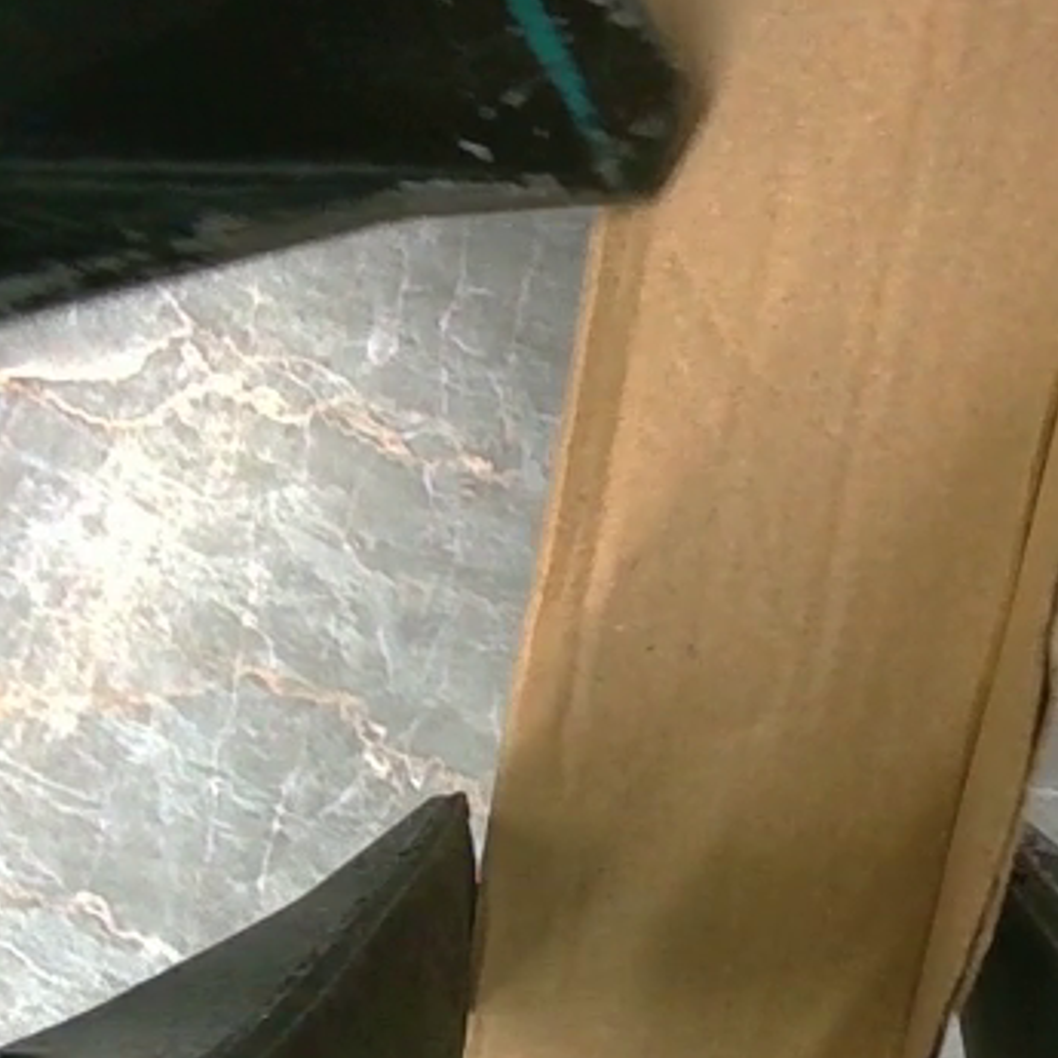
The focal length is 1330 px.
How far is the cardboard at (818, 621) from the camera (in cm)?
13.2
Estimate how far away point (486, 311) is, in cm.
21.6
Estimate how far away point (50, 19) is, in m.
0.084
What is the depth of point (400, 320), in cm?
21.6
